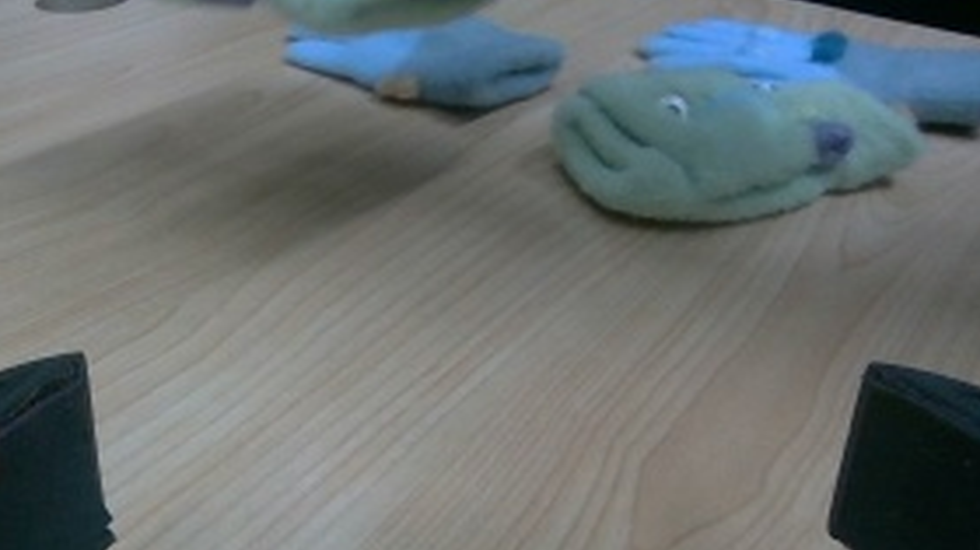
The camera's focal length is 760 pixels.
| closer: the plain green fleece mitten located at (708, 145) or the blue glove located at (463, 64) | the plain green fleece mitten |
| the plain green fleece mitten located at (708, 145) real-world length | 124 millimeters |
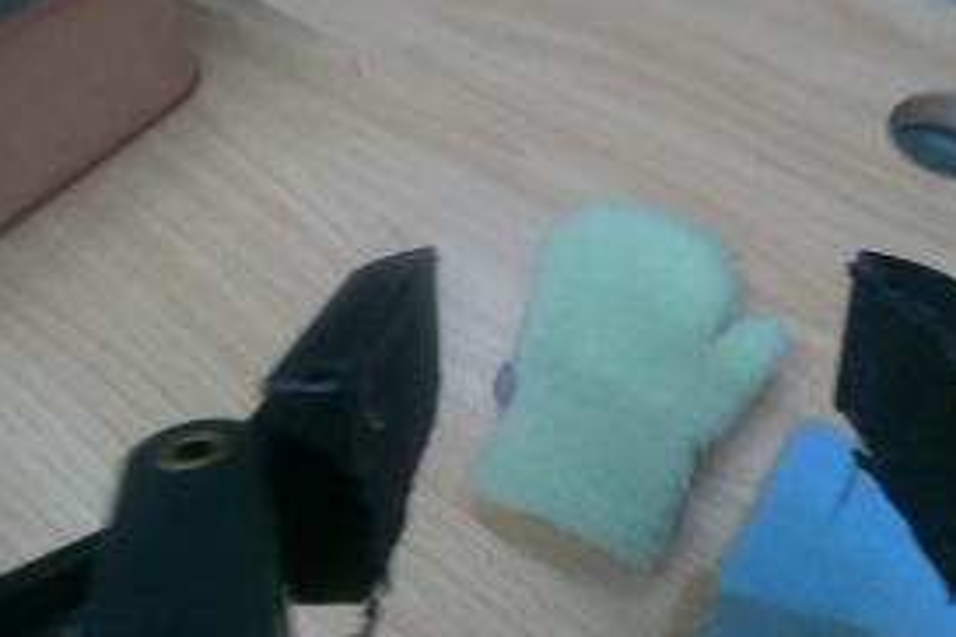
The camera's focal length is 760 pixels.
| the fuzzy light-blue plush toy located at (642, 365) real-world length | 102 millimeters |
